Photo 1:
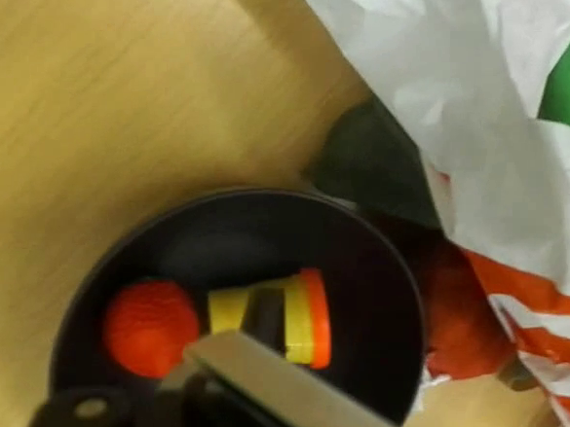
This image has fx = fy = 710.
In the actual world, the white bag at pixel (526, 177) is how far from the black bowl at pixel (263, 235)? Roughly 171 mm
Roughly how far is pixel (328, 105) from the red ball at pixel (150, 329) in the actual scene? Roughly 141 mm
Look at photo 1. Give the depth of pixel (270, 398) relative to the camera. Roughly 101 mm
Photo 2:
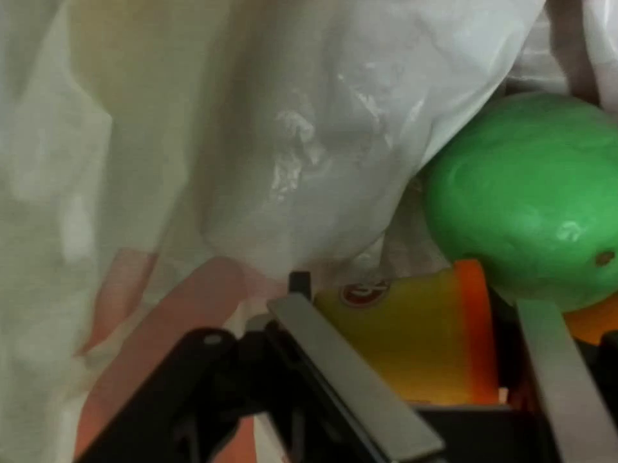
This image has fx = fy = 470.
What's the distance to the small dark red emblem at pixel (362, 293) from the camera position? Roughly 140 mm
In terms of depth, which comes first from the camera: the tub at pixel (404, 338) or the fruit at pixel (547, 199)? The tub
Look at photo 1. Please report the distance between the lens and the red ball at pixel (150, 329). Roughly 335 mm
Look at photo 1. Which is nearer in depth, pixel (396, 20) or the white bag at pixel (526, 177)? The white bag at pixel (526, 177)
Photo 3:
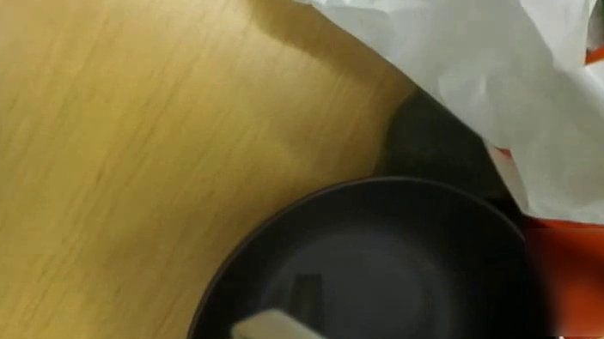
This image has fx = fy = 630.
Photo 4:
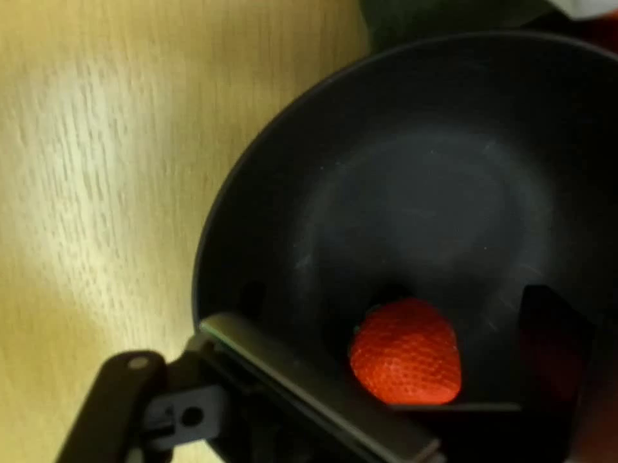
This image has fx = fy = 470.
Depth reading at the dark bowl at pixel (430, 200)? Roughly 199 mm
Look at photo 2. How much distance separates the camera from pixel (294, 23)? Roughly 156 mm
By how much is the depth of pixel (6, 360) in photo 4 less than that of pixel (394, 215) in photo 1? 152 mm
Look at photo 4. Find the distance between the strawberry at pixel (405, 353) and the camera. Roughly 181 mm
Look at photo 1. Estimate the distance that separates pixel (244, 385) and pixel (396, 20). Roughly 195 mm
